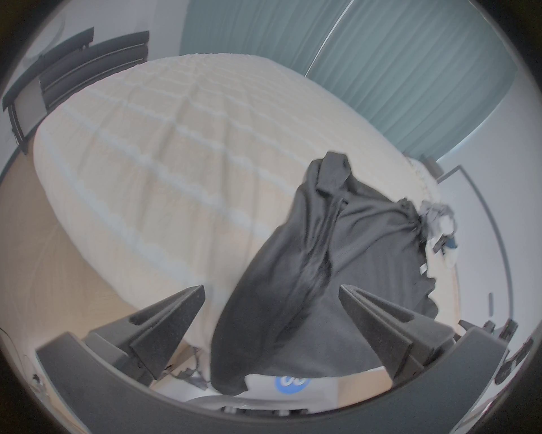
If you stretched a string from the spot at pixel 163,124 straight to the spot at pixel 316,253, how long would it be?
approximately 0.277 metres

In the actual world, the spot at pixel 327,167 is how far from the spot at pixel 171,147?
approximately 0.225 metres

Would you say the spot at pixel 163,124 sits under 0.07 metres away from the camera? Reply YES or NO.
NO

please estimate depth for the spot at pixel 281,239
approximately 0.153 metres

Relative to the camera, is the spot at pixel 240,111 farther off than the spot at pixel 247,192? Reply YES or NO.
YES

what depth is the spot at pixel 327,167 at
approximately 0.212 metres

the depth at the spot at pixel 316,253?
approximately 0.164 metres

